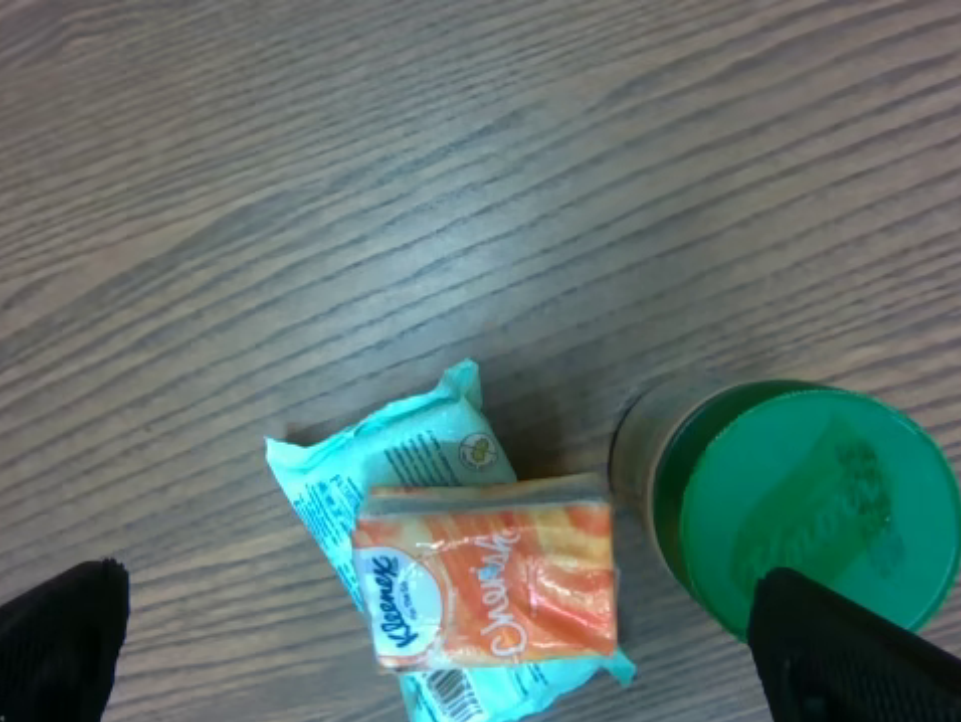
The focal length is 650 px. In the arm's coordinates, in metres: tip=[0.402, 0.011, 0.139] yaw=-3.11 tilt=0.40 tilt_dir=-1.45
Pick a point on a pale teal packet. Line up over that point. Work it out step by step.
Pale teal packet: at (423, 443)
Spot straight below the gripper: (456, 460)
Offset right in the picture ~ -0.011 m
Offset up in the picture ~ 0.005 m
Picture right, in the arm's axes = (cos(yaw), sin(yaw)) = (cos(-3.11), sin(-3.11)) = (-1.000, -0.032)
Picture up, in the arm's axes = (-sin(yaw), cos(yaw)) = (0.032, -1.000)
Move = offset right * picture right + offset up * picture up = -0.011 * (-1.000, -0.032) + 0.005 * (0.032, -1.000) = (0.011, -0.005) m
Target = tip + move = (0.402, 0.011) + (0.011, -0.005) = (0.413, 0.006) m
Distance to move = sqrt(0.011**2 + (-0.005)**2) = 0.012 m
Lined up to begin with (within 0.02 m)? 0.012 < 0.02, so yes
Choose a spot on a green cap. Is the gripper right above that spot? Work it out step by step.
Green cap: at (821, 491)
Spot straight below the gripper: (456, 460)
Offset right in the picture ~ 0.087 m
Offset up in the picture ~ 0.003 m
Picture right, in the arm's axes = (cos(yaw), sin(yaw)) = (cos(-3.11), sin(-3.11)) = (-1.000, -0.032)
Picture up, in the arm's axes = (-sin(yaw), cos(yaw)) = (0.032, -1.000)
Move = offset right * picture right + offset up * picture up = 0.087 * (-1.000, -0.032) + 0.003 * (0.032, -1.000) = (-0.087, -0.006) m
Target = tip + move = (0.402, 0.011) + (-0.087, -0.006) = (0.315, 0.005) m
Distance to move = sqrt((-0.087)**2 + (-0.006)**2) = 0.087 m
Lined up (within 0.02 m)? 0.087 >= 0.02, so no
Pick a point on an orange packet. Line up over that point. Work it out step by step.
Orange packet: at (481, 560)
Spot straight below the gripper: (456, 460)
Offset right in the picture ~ 0.008 m
Offset up in the picture ~ -0.025 m
Picture right, in the arm's axes = (cos(yaw), sin(yaw)) = (cos(-3.11), sin(-3.11)) = (-1.000, -0.032)
Picture up, in the arm's axes = (-sin(yaw), cos(yaw)) = (0.032, -1.000)
Move = offset right * picture right + offset up * picture up = 0.008 * (-1.000, -0.032) + (-0.025) * (0.032, -1.000) = (-0.009, 0.025) m
Target = tip + move = (0.402, 0.011) + (-0.009, 0.025) = (0.393, 0.036) m
Distance to move = sqrt((-0.009)**2 + 0.025**2) = 0.027 m
Lined up to begin with (within 0.02 m)? 0.027 >= 0.02, so no
